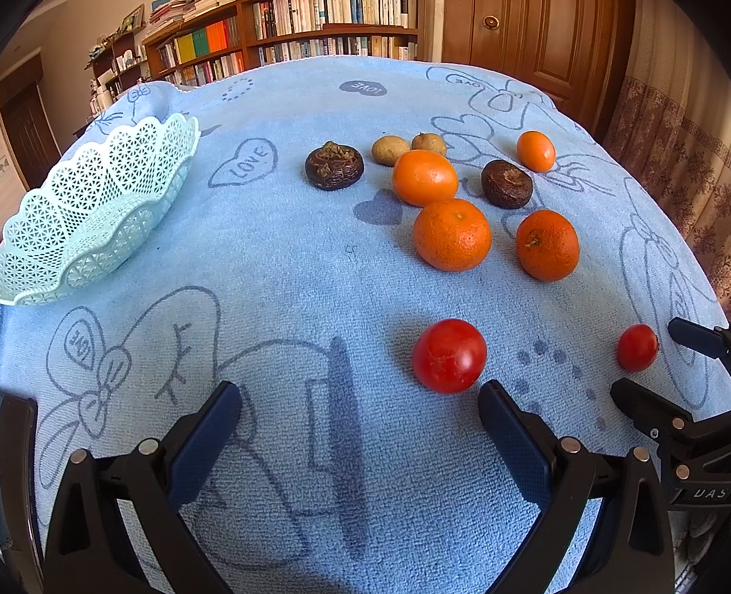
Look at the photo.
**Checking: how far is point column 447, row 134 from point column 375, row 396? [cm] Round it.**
~25 centimetres

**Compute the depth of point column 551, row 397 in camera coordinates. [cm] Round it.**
~11 centimetres

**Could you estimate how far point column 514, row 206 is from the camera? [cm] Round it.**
~17 centimetres

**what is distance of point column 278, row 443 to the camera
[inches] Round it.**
~4 inches

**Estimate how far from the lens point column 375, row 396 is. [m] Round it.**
~0.11 metres

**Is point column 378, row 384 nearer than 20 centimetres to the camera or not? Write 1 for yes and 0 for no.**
1

